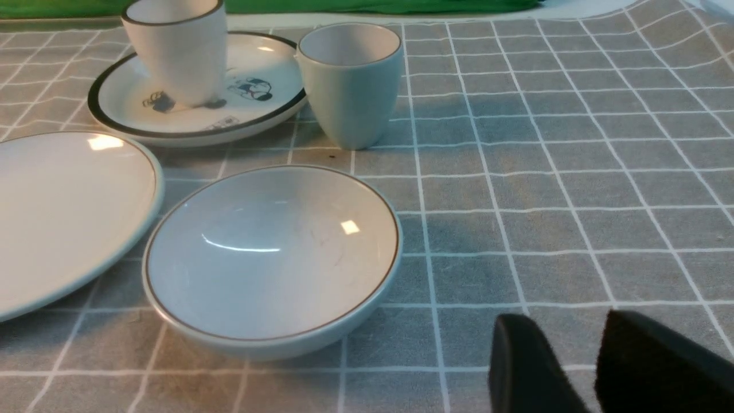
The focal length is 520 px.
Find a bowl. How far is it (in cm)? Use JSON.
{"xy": [269, 252], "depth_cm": 30.6}
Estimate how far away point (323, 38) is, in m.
0.382
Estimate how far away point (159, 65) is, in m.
0.409
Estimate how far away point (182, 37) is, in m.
0.392
